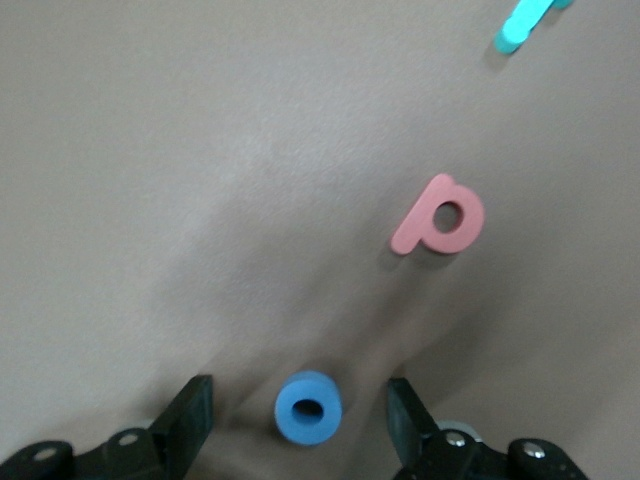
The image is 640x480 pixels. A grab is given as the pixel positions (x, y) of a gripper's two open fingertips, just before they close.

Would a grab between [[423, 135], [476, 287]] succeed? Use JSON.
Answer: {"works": true}

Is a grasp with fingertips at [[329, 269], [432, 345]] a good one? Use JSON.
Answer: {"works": false, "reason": "misses"}

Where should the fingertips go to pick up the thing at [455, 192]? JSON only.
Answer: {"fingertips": [[384, 189], [490, 263]]}

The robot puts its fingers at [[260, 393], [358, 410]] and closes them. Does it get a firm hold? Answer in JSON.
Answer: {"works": true}

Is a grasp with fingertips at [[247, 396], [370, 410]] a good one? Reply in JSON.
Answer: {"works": true}

